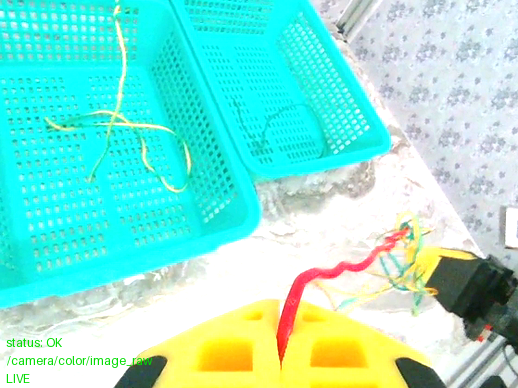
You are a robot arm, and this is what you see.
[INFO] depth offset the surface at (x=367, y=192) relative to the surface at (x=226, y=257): 14.8 cm.
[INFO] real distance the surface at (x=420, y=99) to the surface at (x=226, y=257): 56.7 cm.
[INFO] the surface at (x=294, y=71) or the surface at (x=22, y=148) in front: The surface at (x=22, y=148).
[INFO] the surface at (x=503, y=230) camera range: 34.5 cm.
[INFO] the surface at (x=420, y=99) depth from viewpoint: 76.4 cm.
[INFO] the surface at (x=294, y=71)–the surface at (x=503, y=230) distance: 43.8 cm.
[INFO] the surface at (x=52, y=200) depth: 41.6 cm.
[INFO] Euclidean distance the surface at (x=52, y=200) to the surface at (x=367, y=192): 46.5 cm.
